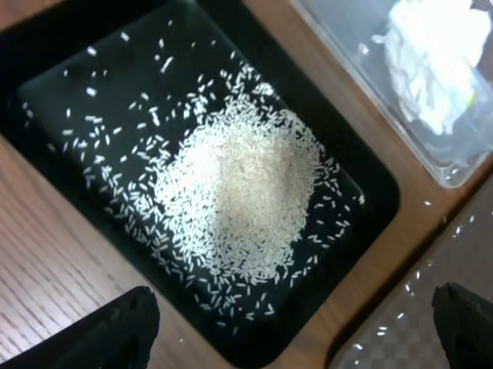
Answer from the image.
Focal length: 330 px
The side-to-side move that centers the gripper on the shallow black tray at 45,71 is 179 mm to the left.
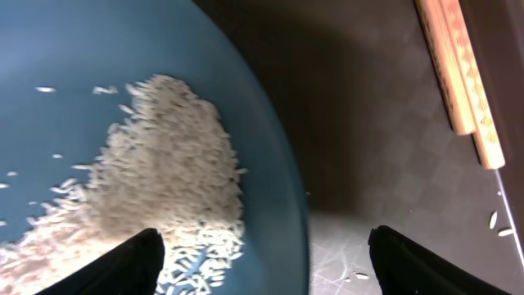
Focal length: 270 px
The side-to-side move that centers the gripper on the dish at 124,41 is 59 mm to the left.
